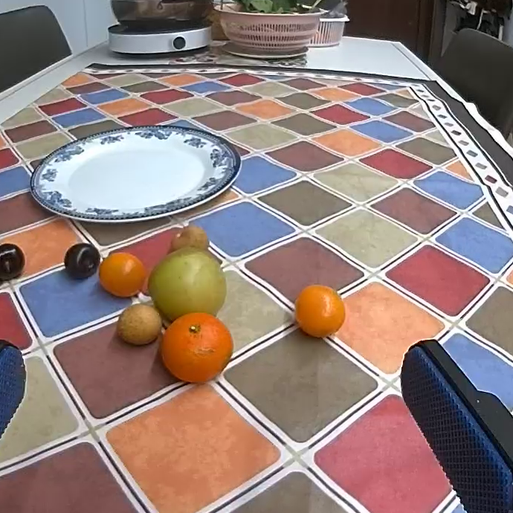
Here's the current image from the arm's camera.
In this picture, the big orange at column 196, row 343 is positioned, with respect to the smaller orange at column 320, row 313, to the left.
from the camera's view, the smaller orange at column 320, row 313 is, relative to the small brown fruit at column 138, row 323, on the right.
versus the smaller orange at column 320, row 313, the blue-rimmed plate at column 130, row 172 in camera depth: farther
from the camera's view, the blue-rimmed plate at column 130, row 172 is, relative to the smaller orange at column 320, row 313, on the left.
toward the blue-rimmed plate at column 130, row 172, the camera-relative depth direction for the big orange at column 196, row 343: farther
